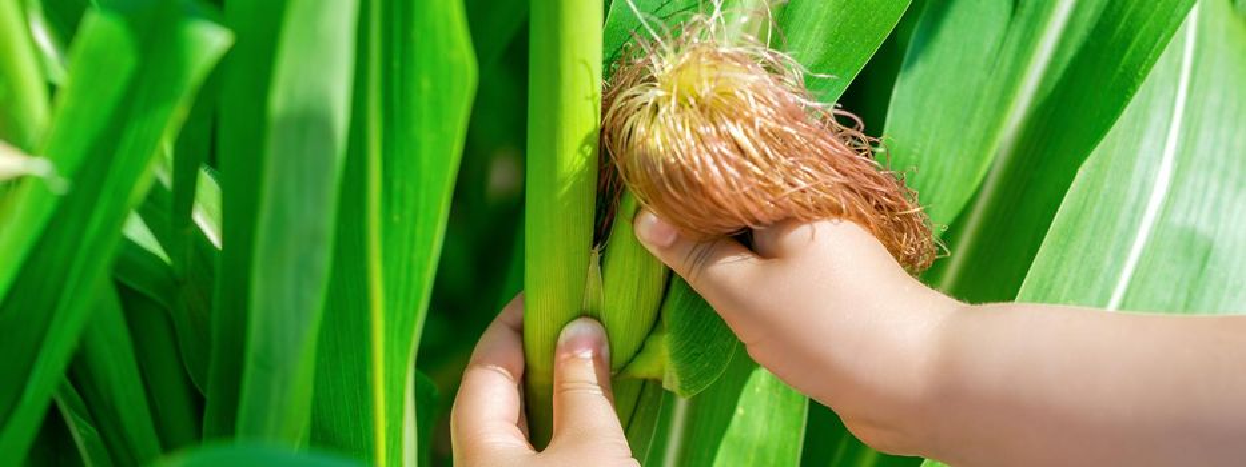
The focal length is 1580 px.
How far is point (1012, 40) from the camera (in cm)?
46.5
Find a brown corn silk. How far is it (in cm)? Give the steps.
Location: (745, 144)
Opposite edges: (609, 80), (930, 230)
Apparent size = √((930 - 609)² + (230 - 80)²) = 354 px
Real size ≈ 8.8 cm
Depth = focal length × real size / apparent size = 1580 × 8.8 / 354 = 39.3 cm
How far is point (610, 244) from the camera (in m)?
0.413
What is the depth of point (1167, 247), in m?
0.481
